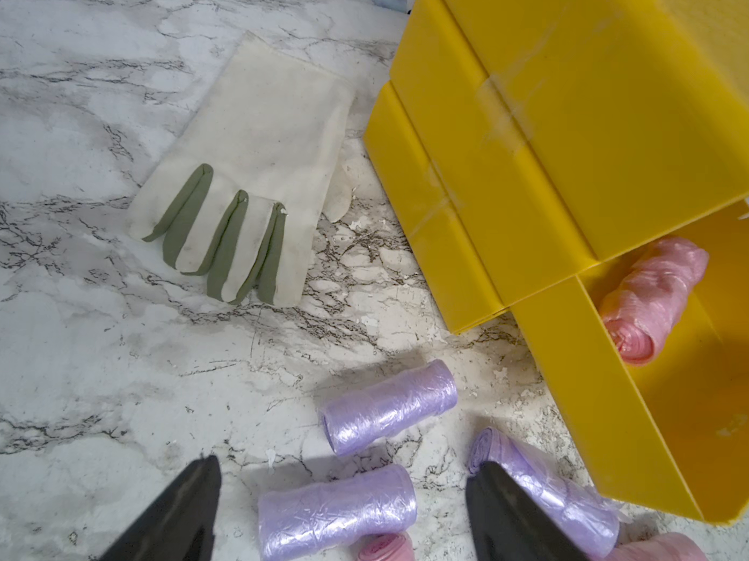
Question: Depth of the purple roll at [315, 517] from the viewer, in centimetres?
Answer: 22.1

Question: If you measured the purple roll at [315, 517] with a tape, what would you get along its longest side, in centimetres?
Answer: 9.9

